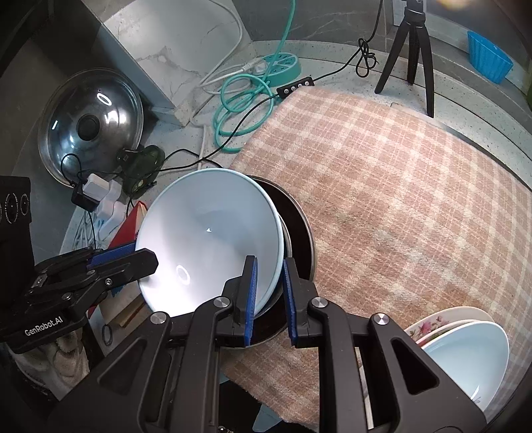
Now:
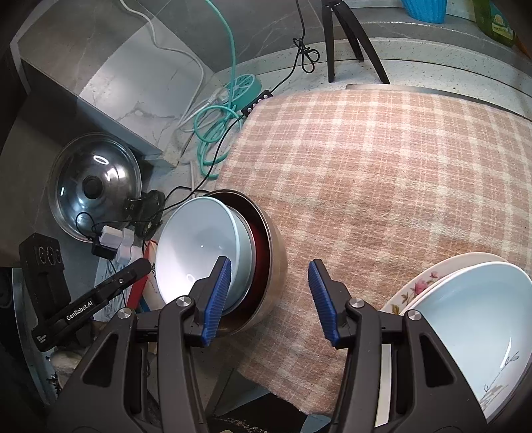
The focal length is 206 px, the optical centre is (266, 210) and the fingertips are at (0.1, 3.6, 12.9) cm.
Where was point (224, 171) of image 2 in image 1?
[247, 149]
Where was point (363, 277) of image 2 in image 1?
[374, 304]
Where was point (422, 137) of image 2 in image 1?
[456, 185]
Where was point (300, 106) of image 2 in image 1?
[346, 108]
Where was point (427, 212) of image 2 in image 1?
[444, 258]
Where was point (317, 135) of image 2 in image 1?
[359, 145]
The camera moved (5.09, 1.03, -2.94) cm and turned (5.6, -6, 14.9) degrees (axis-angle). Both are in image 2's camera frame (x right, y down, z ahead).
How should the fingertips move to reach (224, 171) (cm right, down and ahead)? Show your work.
In image 1: (247, 149)
Lens distortion: small
Without the rotation = (247, 149) rotated by (-5.6, 6, -14.9) degrees = (257, 174)
Disparity in x = 257 - 224 = 33 px
Pixels from centre = 257 - 266 = -9 px
Depth = (focal length × move right - pixels from centre × move ahead) / disparity = (206 × 5.09 - (-9) × (-2.94)) / 33 = (1048.54 - 26.46) / 33 = 1022.08 / 33 = 31.0 cm
Right of the camera ≈ -6.5 cm
Down from the camera ≈ -6.1 cm
From the fingertips = (right, down, depth) - fingertips = (-6.5, -6.1, 31.0) - (0.1, 3.6, 12.9) = (-6.6, -9.7, 18.1) cm
Between the fingers? no
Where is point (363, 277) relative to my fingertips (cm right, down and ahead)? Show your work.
In image 1: (374, 304)
Lens distortion: too large to triangulate
Estimated depth ≈ 17.3 cm
Right of the camera ≈ 9.2 cm
Down from the camera ≈ 6.4 cm
From the fingertips = (right, down, depth) - fingertips = (9.2, 6.4, 17.3) - (0.1, 3.6, 12.9) = (9.1, 2.8, 4.4) cm
Between the fingers? no
